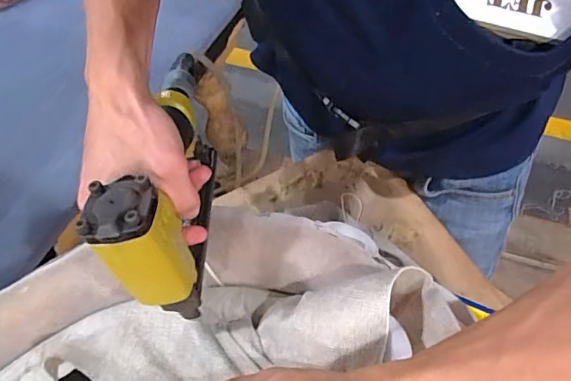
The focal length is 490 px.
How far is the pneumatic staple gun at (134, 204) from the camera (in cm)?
36.3
